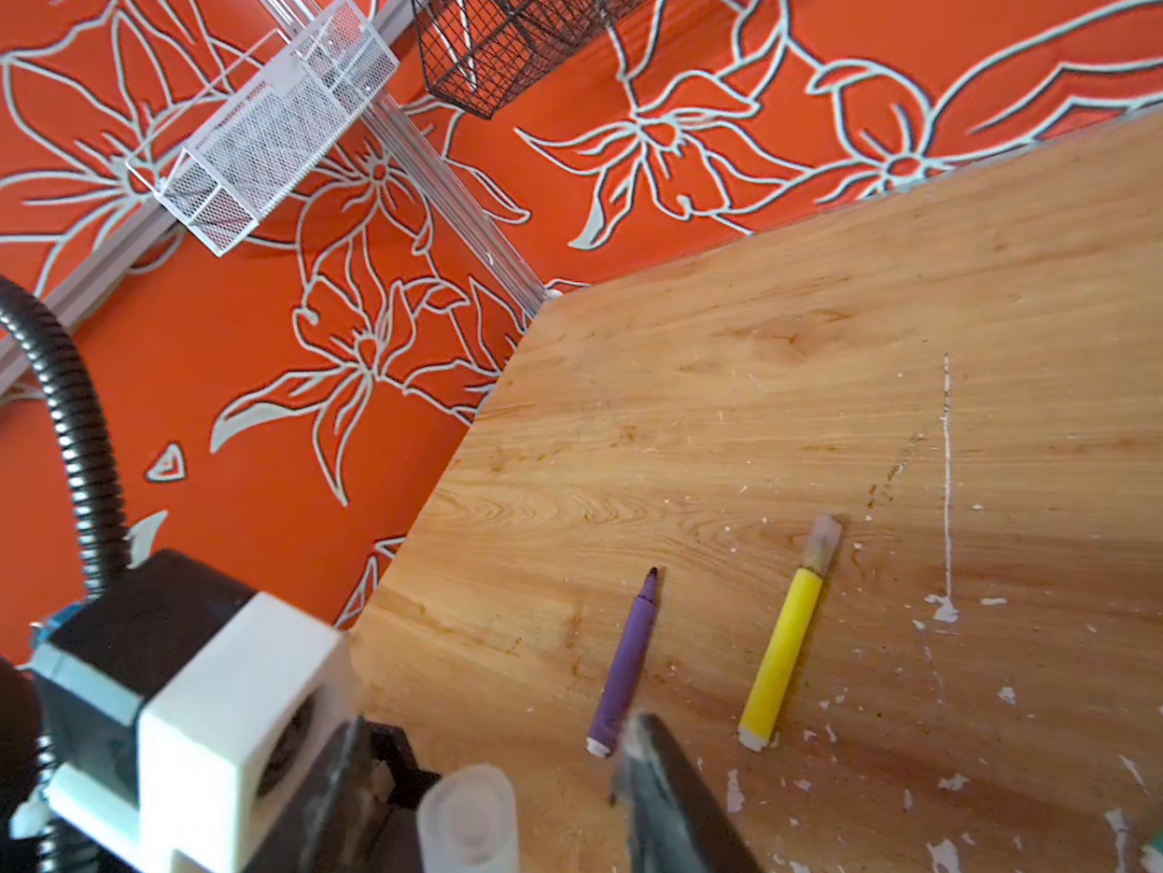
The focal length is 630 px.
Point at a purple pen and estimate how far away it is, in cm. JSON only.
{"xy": [623, 672], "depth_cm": 41.4}
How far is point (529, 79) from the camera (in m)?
0.575
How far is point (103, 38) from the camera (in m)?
0.658
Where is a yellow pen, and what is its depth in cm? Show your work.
Location: (781, 658)
Opposite edges: (750, 748), (829, 516)
Apparent size = sqrt((829 - 750)^2 + (748 - 516)^2) = 245 px
Physical size ≈ 13.5 cm
Depth = focal length * physical size / apparent size = 630 * 13.5 / 245 = 34.7 cm
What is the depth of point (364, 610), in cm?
71.7
